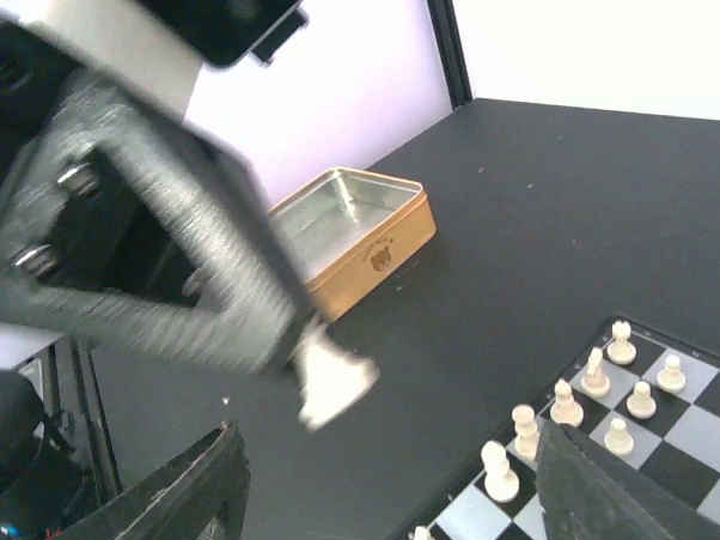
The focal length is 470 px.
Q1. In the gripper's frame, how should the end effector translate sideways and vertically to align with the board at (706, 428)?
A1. 7.2 in right, then 4.6 in down.

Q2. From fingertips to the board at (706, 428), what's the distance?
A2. Approx. 10.1 in.

